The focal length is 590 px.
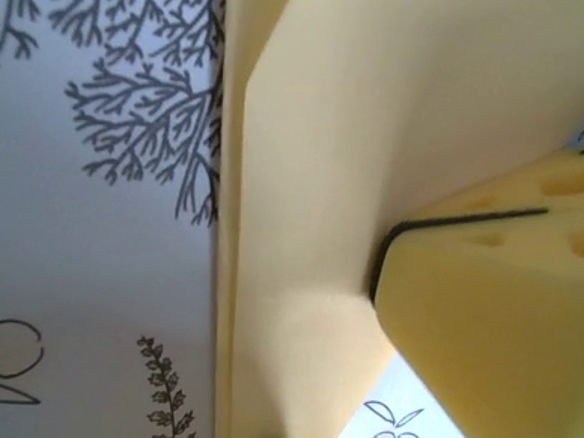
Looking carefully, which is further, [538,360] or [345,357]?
[345,357]

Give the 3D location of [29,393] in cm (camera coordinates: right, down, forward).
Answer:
(-3.0, 2.0, 6.4)

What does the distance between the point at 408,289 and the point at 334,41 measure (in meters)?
0.034

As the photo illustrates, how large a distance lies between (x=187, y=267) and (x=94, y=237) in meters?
0.013

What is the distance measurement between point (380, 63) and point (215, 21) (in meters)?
0.023

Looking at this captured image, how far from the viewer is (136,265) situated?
0.218 feet

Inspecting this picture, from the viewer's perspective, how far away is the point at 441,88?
0.085 metres

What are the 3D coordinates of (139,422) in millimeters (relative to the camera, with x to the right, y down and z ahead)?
(-20, 26, 74)

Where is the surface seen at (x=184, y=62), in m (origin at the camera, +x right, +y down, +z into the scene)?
(-0.011, -0.016, 0.062)

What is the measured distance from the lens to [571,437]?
6.3cm

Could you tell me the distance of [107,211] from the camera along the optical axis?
0.205 feet

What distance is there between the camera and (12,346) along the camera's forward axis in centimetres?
6.1

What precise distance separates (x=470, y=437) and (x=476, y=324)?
16mm

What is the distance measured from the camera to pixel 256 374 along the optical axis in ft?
0.268

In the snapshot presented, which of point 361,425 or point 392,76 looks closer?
point 392,76

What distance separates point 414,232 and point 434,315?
12 millimetres

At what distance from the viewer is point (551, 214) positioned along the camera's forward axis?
0.259 feet

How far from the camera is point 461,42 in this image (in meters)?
0.084

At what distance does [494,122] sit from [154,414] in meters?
0.067

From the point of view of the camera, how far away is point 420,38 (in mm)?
79

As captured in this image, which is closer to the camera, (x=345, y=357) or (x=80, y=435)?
(x=80, y=435)
